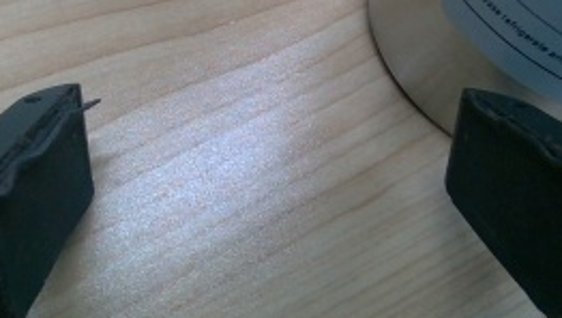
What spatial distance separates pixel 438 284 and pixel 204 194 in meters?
0.056

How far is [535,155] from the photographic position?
76 mm

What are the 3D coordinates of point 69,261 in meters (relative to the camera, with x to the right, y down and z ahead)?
(-0.043, 0.021, 0.093)

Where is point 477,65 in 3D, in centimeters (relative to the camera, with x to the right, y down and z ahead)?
(4.2, -2.0, 10.2)

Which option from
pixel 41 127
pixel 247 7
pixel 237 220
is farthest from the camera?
pixel 247 7

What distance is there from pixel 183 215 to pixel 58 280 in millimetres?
28

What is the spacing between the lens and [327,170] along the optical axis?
0.374 ft

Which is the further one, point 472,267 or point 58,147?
point 472,267

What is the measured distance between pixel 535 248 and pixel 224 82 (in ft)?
0.246

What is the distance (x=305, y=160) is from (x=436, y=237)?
35 mm

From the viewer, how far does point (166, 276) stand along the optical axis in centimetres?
9.6

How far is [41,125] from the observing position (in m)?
0.073

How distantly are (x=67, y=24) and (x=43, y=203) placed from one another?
62 mm

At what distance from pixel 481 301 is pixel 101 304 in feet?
0.268

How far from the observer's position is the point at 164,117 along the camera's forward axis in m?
0.110

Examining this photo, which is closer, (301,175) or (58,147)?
(58,147)

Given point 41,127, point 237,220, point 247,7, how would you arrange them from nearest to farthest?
point 41,127, point 237,220, point 247,7

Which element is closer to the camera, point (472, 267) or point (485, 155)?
point (485, 155)

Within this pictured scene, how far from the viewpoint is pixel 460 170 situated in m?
0.095

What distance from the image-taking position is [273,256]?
10.3 cm

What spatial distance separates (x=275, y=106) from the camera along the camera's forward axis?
0.386ft

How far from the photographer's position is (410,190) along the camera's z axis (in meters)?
0.117

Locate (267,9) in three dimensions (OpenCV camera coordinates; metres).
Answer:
(-0.004, -0.042, 0.129)
